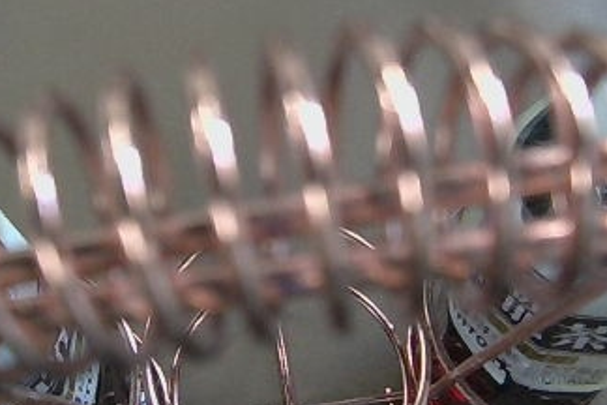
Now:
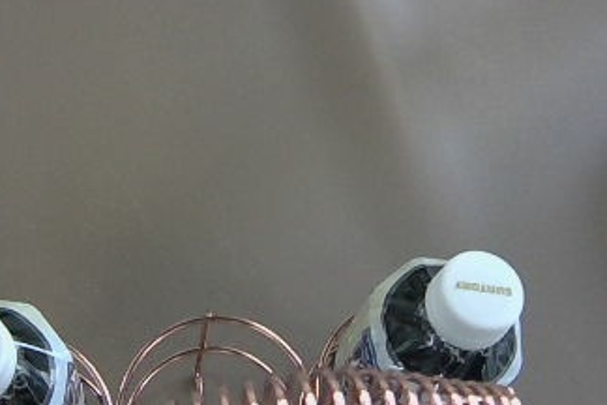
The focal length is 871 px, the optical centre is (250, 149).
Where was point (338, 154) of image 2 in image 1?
[435, 33]
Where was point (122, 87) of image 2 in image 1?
out of view
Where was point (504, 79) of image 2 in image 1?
out of view
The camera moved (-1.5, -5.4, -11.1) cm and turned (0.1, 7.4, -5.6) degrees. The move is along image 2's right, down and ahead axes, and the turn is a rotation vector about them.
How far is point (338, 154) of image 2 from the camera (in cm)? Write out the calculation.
In image 1: (435, 33)
Lens distortion: small
With the camera's turn undone = (435, 33) rotated by (-0.1, -7.4, 5.6) degrees = (330, 50)
Shift in y = 50 - 154 = -104 px
Pixels from centre = 50 - 149 = -99 px
Depth = (focal length * move down - pixels from centre * move ahead) / shift = (871 * (-5.4) - (-99) * (-11.1)) / (-104) = (-4703.4 - 1098.9) / (-104) = -5802.3 / (-104) = 55.8 cm
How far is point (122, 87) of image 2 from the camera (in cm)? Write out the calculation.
In image 1: out of view, so can't triangulate
Depth by eye ≈ 56.6 cm
